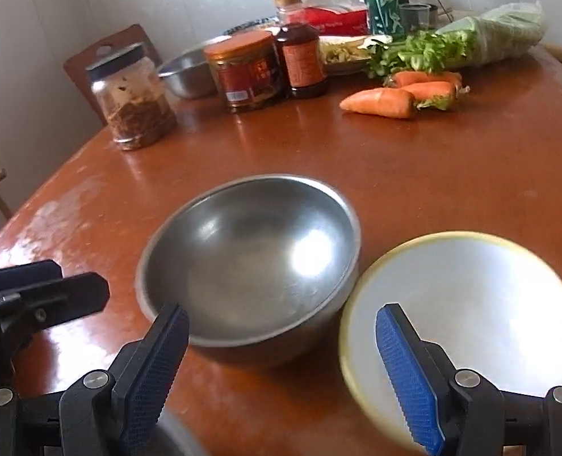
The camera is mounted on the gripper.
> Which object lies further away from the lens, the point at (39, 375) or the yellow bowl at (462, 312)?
the point at (39, 375)
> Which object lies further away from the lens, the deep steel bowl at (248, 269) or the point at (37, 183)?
the point at (37, 183)
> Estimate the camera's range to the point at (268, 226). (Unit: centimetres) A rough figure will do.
approx. 21 cm
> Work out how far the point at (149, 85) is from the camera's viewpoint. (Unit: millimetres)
approx. 435 mm
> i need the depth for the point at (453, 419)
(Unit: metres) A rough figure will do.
approx. 0.06 m
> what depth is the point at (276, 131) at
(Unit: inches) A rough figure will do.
approx. 16 in
